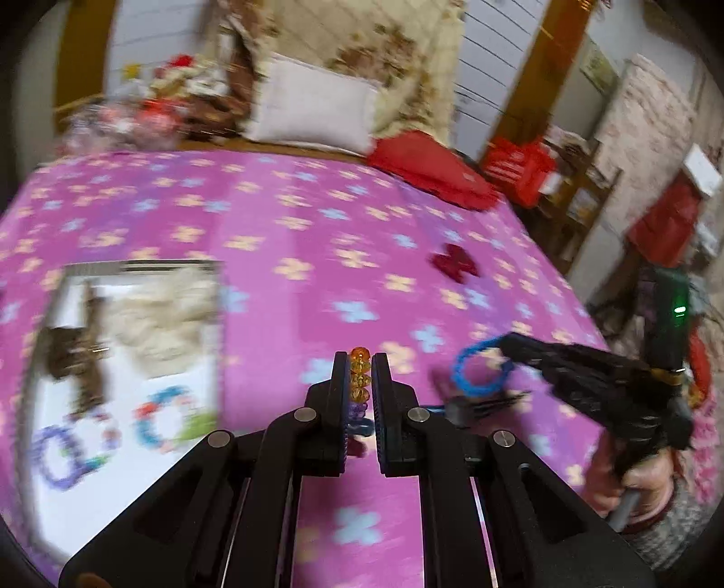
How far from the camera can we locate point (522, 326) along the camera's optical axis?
41.8 cm

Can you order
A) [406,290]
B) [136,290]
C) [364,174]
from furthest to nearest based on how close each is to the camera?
[364,174] → [406,290] → [136,290]

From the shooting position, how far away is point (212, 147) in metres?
0.636

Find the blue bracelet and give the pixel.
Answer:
[475,371]

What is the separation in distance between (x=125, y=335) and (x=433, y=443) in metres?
0.261

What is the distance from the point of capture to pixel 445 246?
506mm

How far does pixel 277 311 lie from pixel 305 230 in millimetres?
165

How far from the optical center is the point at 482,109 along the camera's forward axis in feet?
3.319

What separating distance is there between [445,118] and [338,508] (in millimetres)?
1169

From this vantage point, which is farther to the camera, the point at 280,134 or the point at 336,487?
the point at 280,134

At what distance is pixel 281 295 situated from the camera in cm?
31.8

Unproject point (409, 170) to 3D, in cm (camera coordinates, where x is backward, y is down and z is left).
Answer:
(-69.5, -34.0, -13.9)

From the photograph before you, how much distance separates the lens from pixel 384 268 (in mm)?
408

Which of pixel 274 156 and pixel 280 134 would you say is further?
pixel 280 134

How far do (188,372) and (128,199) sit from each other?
1.239 ft

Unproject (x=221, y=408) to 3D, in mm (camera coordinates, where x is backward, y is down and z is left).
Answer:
(-211, 100, 121)

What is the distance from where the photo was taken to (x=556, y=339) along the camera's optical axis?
42.4 cm

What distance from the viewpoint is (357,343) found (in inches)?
11.99
